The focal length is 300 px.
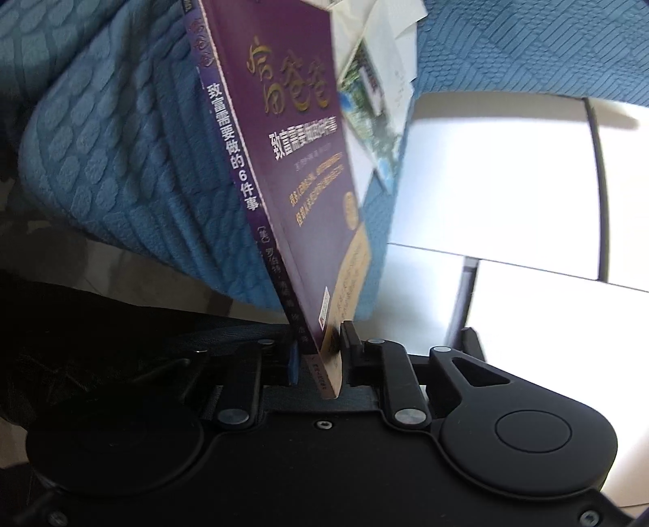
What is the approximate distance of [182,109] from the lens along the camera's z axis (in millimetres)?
112

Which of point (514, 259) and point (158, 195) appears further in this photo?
point (514, 259)

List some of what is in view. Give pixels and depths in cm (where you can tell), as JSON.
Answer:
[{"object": "purple paperback book", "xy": [292, 162]}, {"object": "blue cover", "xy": [101, 162], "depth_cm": 8.6}]

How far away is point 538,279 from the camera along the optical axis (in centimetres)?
36.8

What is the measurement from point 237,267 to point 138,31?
0.130 metres

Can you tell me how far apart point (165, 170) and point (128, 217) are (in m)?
0.026

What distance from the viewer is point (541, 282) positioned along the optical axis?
365mm

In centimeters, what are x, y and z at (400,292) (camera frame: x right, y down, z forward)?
(12.0, 5.5, 46.3)

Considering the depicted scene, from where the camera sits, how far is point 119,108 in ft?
0.284

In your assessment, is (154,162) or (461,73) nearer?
(154,162)

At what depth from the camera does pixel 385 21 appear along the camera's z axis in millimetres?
278

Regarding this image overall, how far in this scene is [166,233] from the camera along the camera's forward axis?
0.387 feet

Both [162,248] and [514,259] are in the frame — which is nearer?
[162,248]

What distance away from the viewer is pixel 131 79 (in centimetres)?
8.7

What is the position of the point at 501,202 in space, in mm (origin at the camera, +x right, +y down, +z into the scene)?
(284, -87, 422)

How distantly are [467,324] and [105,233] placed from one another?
440 mm

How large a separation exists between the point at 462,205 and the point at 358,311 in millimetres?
268

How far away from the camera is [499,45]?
0.291 m
